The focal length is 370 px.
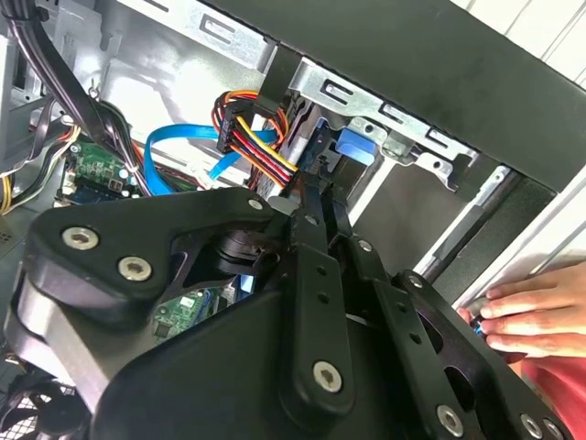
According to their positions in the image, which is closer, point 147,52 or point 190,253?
point 190,253

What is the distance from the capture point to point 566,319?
343 millimetres

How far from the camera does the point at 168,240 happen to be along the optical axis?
0.080 metres

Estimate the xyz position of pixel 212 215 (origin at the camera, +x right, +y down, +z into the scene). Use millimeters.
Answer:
(-21, -1, 96)

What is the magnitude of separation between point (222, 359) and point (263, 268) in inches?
1.87

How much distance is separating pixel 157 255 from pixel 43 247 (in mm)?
20

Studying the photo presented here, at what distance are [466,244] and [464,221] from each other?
0.034ft

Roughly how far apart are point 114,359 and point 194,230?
0.034m

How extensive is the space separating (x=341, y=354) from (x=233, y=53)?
10.6 centimetres

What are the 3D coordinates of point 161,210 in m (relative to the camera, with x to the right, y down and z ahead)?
(-0.031, -0.002, 0.088)

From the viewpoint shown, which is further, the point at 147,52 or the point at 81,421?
the point at 81,421

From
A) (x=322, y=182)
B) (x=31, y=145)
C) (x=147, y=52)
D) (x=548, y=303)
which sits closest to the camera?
(x=322, y=182)

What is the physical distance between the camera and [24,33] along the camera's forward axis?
152 millimetres

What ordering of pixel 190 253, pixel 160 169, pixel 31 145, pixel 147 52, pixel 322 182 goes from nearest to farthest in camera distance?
pixel 190 253
pixel 322 182
pixel 31 145
pixel 147 52
pixel 160 169

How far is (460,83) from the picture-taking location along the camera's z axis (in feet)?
0.423

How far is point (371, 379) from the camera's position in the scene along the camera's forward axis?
76mm

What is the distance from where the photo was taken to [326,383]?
0.203ft

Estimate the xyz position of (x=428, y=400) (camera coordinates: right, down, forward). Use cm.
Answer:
(2.5, 3.4, 6.6)

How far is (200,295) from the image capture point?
1.252ft

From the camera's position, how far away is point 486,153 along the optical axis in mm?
142

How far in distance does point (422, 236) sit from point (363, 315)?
0.419 ft

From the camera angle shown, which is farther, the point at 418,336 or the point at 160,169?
the point at 160,169

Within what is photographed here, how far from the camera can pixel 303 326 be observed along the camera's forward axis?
0.071 metres
